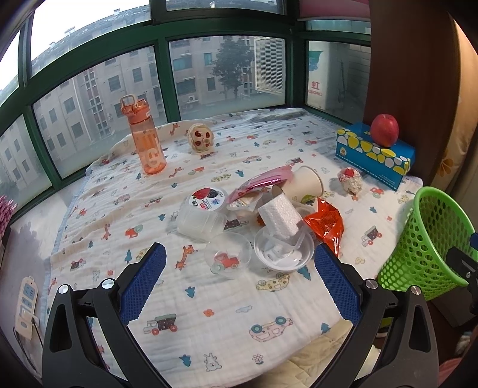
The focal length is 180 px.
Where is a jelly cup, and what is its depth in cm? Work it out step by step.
Location: (206, 198)
Endpoints: (186, 198), (226, 198)
Apparent span = 226 - 186 = 40 px
Actual span ≈ 8.5 cm
Distance from the camera = focal length * actual span / apparent span = 180 * 8.5 / 40 = 38.2 cm
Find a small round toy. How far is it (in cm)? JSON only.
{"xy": [202, 137], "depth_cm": 52.5}
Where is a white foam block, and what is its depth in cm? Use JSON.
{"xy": [281, 218], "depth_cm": 26.2}
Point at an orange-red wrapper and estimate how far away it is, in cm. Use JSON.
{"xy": [324, 222], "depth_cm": 26.6}
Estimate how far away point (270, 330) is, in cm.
18.6
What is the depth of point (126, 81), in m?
0.496
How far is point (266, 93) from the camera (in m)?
0.824
